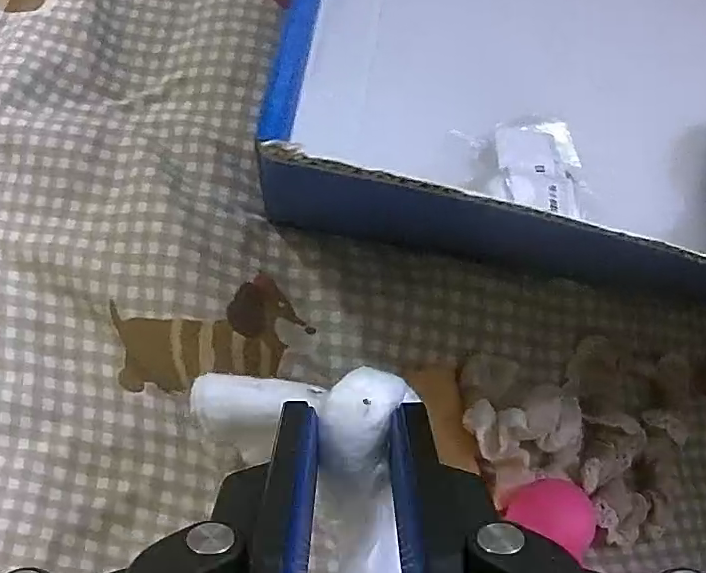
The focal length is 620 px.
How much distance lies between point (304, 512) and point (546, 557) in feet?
0.120

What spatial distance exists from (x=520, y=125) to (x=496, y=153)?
0.066ft

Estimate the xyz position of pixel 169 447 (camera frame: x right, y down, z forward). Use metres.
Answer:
(-0.058, 0.052, 0.186)

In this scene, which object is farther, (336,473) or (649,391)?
(649,391)

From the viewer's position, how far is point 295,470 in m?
0.096

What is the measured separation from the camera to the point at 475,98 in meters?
0.236

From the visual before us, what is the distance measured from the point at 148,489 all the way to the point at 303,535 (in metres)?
0.117

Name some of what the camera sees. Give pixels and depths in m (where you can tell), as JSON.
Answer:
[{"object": "bright pink rubber duck", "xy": [550, 518]}, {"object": "grey-and-white checked bedspread", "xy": [10, 177], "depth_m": 0.204}, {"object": "small white paper tag", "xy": [534, 158], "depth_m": 0.231}, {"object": "blue-edged white cardboard box", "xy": [559, 239]}]

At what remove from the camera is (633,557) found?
0.618 ft

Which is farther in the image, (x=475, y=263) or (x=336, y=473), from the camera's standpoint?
(x=475, y=263)

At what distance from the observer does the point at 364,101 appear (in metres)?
0.232

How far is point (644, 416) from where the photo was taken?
8.14 inches

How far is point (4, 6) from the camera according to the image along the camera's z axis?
8.89 inches

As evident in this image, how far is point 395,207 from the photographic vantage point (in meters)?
0.139

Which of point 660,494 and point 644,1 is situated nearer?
point 660,494

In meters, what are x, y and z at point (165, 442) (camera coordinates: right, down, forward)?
(-0.060, 0.050, 0.187)

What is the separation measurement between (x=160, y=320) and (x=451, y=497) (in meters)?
0.127

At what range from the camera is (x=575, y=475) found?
195 millimetres
